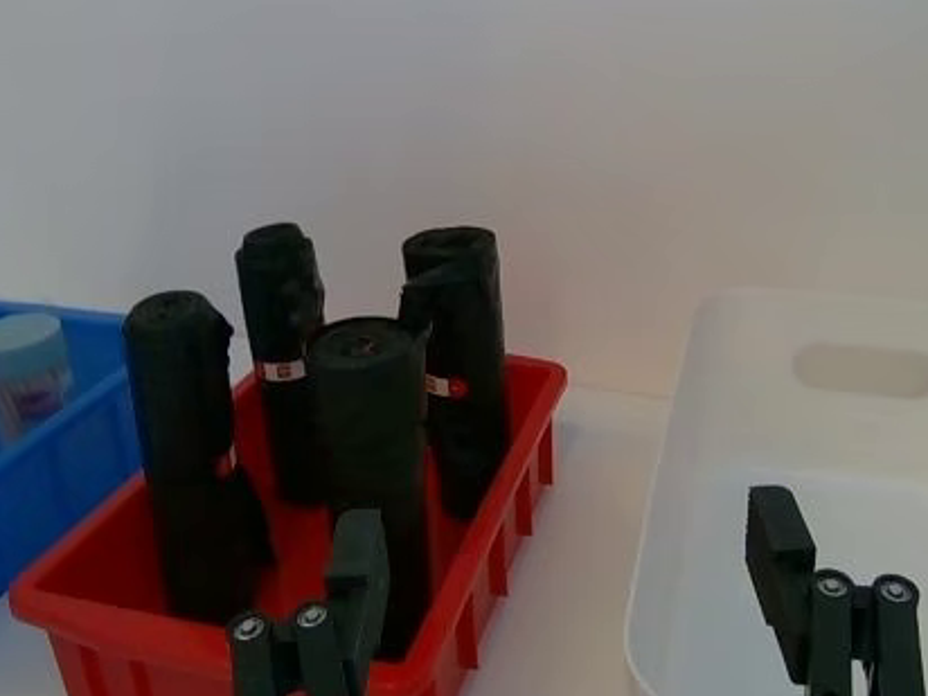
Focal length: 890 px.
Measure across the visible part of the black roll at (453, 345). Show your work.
True size ≈ 16.0 cm
Edges: (445, 228), (466, 518)
Size in pixels = √((466 - 445)² + (518 - 228)²) = 291 px
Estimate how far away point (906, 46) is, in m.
0.491
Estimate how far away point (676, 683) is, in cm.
39.0
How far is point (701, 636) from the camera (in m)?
0.413
